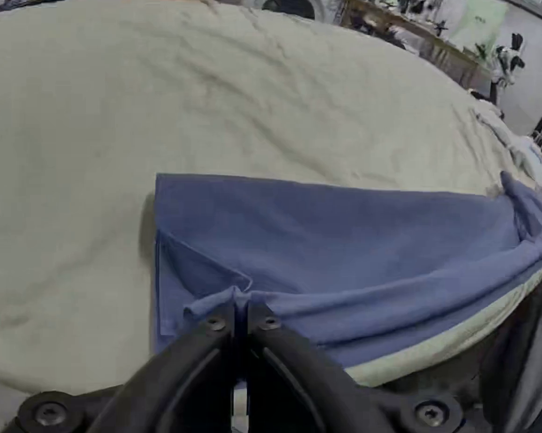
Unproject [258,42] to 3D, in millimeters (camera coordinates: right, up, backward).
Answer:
(-17, 351, -462)

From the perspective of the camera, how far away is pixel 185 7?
1.907 feet

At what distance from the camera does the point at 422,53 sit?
3687 millimetres

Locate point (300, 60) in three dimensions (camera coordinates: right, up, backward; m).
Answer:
(0.065, 0.296, -0.451)

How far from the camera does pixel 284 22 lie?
68.5 centimetres

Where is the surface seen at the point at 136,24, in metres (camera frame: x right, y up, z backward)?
(-0.266, 0.391, -0.399)

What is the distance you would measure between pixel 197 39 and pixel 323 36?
469mm

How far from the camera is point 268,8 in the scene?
50.11 inches

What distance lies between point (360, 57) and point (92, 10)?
0.752 meters

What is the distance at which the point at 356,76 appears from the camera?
1.595 feet

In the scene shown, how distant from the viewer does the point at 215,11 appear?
1.970ft

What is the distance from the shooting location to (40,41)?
0.939ft

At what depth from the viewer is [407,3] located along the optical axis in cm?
333.2

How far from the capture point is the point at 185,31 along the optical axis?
1.370ft
